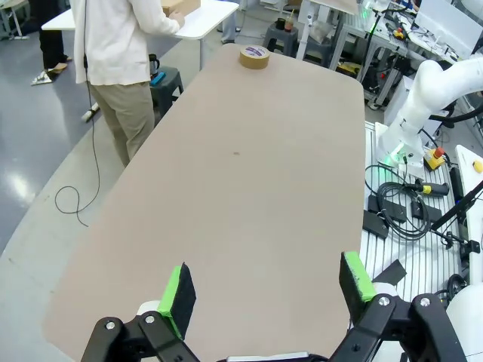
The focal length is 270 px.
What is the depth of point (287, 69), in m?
0.972
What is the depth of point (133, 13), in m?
0.829
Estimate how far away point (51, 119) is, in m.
1.954
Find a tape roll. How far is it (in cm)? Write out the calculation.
Location: (253, 56)
Opposite edges: (239, 57), (269, 57)
Span in the image = 269 - 239 = 30 px
True span ≈ 10.7 cm
Distance = focal length × true span / span in the image = 270 × 10.7 / 30 = 96.3 cm
